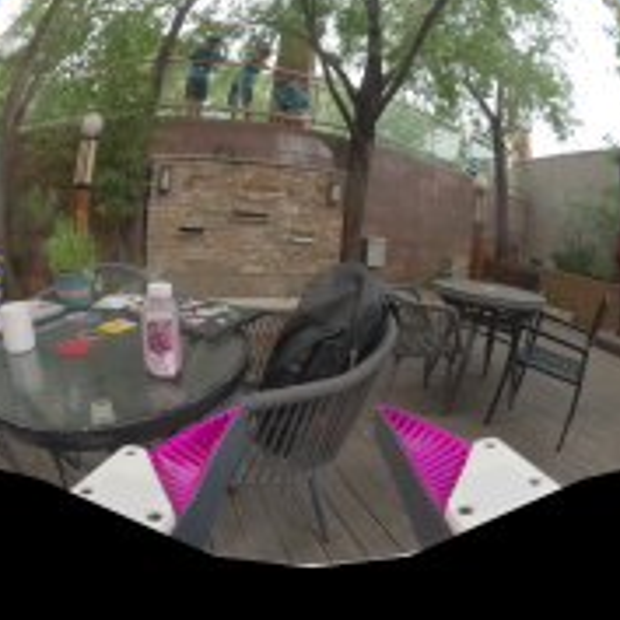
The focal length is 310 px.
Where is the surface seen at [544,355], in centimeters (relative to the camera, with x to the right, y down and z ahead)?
(135.8, 29.4, 136.9)

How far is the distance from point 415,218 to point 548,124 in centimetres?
342.0

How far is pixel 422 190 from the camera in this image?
4536mm

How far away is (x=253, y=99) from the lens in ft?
10.26

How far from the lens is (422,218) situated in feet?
15.33

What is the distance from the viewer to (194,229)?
3247mm

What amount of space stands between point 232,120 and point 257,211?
1.20m

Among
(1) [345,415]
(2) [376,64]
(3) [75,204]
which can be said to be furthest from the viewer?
(2) [376,64]

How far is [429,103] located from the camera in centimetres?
363.7

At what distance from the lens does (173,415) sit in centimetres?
38.7

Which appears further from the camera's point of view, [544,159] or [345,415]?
[544,159]

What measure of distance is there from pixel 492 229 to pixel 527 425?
13.927 feet

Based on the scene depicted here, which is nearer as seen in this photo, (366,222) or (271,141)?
(271,141)

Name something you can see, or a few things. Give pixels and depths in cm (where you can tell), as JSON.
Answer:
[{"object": "dark bag", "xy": [331, 327], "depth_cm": 65.6}, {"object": "round glass patio table", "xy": [78, 380]}, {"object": "clear bottle", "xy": [162, 331]}, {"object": "stone wall", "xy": [253, 215], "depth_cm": 349.6}, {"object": "grey metal chair", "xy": [334, 390], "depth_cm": 53.4}]

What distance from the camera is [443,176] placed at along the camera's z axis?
4.66 meters

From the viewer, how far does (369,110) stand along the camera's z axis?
3.37 m

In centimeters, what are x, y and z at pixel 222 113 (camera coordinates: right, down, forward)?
(-107.4, -234.3, 302.8)

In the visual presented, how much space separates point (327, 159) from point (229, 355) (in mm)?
3789
